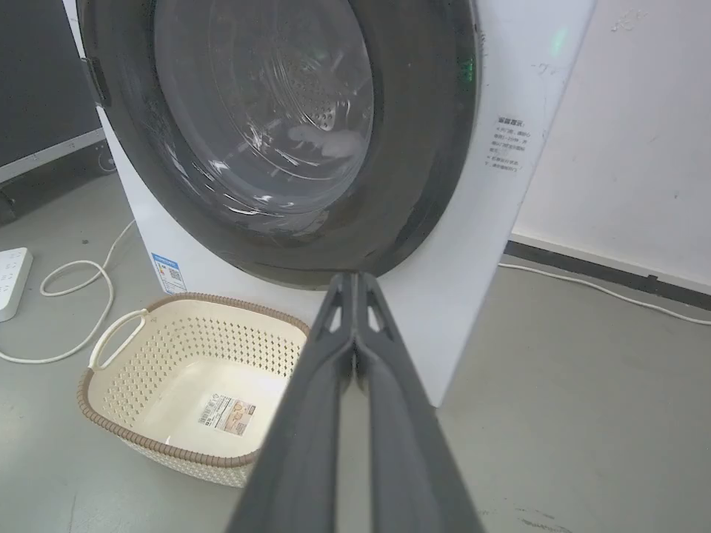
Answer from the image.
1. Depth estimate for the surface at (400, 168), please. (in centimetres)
33.7cm
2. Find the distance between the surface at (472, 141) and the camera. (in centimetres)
33.5cm
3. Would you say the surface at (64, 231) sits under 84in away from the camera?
yes
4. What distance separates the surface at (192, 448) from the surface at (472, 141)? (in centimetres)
57.6cm
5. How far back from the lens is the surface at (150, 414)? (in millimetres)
578mm
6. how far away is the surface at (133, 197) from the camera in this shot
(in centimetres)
60.7cm
